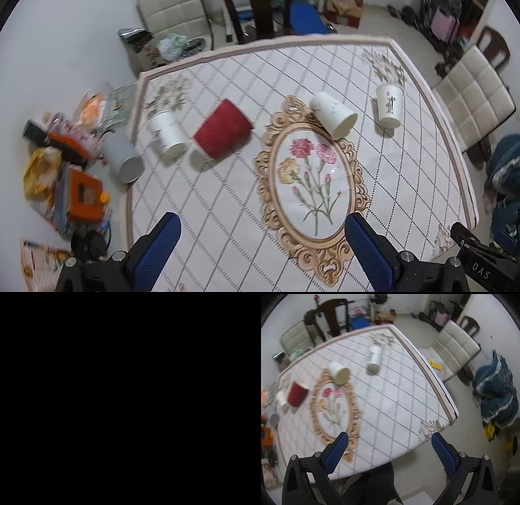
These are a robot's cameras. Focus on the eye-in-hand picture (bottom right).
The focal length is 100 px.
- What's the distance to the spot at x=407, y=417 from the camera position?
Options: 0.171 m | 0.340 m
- 0.340 m
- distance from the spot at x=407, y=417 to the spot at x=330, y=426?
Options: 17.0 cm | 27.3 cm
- 27.3 cm
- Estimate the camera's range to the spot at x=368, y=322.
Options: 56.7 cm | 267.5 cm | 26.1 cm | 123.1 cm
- 123.1 cm
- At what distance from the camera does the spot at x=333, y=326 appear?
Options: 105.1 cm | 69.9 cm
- 69.9 cm
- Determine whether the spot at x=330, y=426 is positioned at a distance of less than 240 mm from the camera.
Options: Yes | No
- No
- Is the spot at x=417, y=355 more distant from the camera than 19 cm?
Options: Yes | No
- Yes
